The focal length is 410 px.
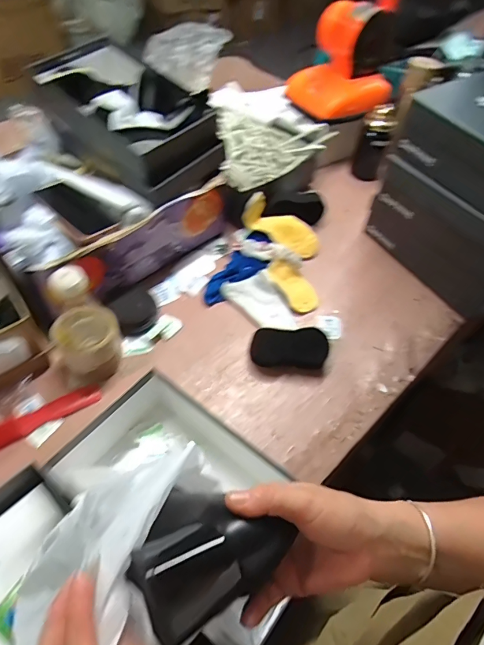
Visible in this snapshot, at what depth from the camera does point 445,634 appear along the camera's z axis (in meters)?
0.254

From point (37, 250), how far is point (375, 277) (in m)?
0.632

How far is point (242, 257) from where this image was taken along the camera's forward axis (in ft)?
2.643

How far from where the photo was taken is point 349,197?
1037 mm

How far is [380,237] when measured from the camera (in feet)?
2.830

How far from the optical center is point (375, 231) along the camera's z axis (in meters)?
0.872

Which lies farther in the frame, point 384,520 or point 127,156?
point 127,156

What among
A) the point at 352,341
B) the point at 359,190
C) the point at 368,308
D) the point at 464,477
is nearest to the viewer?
the point at 352,341

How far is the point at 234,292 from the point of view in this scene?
2.456ft

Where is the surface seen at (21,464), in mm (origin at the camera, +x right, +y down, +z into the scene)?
(-300, 193, 563)

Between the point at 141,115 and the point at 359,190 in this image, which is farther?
the point at 359,190

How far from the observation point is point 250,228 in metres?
0.836

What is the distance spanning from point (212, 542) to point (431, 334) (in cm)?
58.2

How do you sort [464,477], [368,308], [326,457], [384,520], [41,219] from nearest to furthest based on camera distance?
[384,520], [326,457], [41,219], [368,308], [464,477]

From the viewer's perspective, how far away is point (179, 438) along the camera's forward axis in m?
0.591

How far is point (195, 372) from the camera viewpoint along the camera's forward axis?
2.146 ft

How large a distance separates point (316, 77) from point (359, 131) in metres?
0.168

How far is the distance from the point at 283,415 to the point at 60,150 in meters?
0.625

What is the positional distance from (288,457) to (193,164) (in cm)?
50.2

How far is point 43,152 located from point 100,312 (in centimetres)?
36.3

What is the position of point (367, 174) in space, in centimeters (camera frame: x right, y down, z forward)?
(30.3, -35.9, 100.2)

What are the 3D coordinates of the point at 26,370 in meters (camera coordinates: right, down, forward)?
(-0.324, 0.073, 0.622)

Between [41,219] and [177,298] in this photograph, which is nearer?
[41,219]
